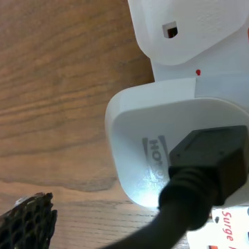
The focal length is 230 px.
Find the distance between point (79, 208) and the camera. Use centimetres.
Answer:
19.1 cm
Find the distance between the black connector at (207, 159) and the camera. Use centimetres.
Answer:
4.1 cm
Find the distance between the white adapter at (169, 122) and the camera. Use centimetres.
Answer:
7.0 cm
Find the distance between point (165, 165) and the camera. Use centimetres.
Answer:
7.5 cm
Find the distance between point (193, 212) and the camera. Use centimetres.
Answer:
3.4 cm
